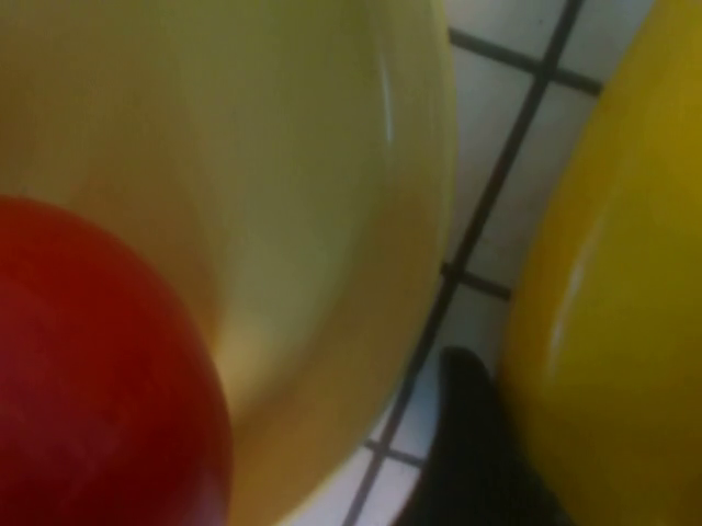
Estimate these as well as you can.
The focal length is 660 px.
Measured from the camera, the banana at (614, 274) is 94 millimetres away.
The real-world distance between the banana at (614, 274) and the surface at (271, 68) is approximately 68 millimetres.
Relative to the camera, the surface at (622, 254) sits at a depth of 93 millimetres.
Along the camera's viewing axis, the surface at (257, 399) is 135 millimetres out.
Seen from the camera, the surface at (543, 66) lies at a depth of 117 millimetres.
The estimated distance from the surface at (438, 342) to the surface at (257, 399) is 38 millimetres.
